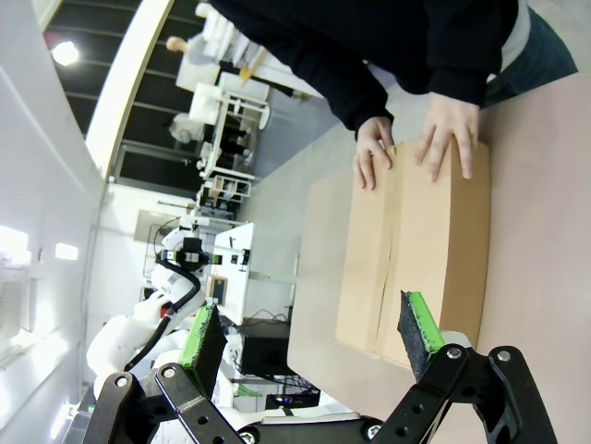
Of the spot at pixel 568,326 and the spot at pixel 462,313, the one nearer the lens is the spot at pixel 568,326.
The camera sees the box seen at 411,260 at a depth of 0.465 meters.
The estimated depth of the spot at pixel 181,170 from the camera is 4.812 meters.
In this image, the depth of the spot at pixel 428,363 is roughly 0.100 meters.
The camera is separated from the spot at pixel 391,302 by 0.488 meters.
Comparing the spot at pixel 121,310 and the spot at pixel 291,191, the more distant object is the spot at pixel 121,310.
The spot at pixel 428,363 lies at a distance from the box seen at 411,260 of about 0.384 meters.
